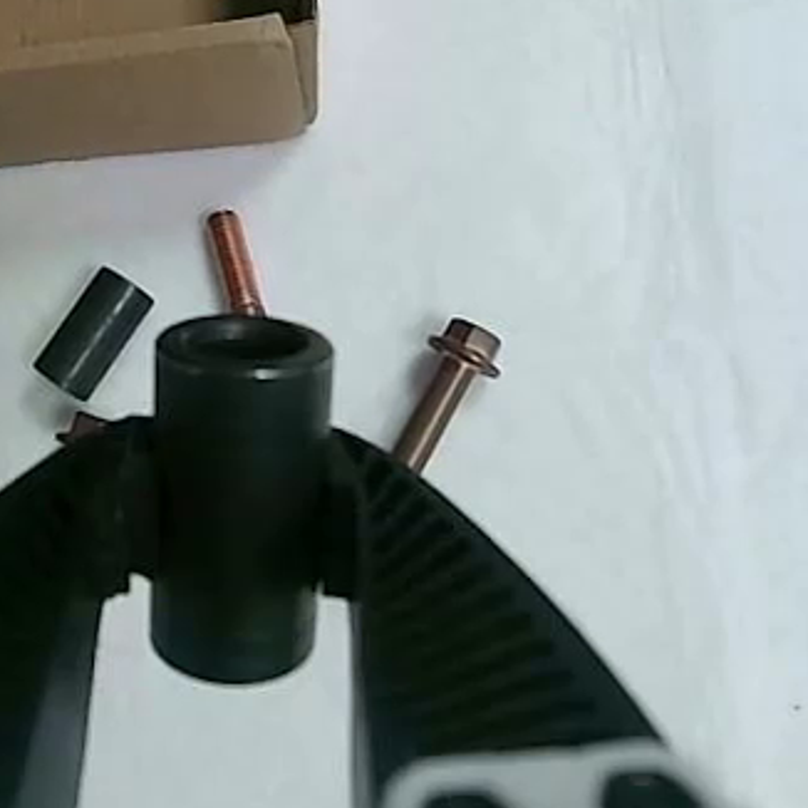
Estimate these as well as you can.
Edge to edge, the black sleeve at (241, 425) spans 2.0 centimetres.
